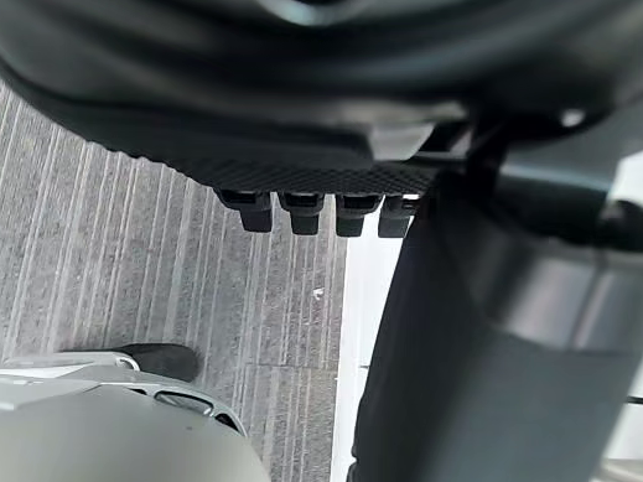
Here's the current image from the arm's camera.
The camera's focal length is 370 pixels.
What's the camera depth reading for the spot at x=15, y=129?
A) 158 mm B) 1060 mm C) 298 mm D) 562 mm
D)
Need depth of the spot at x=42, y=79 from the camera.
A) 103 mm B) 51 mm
B)
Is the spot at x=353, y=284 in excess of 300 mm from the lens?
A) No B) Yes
B)
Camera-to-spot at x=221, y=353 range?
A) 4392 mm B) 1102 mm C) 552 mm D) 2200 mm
C)
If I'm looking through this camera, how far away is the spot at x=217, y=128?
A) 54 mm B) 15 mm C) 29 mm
A)
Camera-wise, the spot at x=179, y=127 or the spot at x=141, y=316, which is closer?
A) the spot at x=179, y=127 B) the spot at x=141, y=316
A)
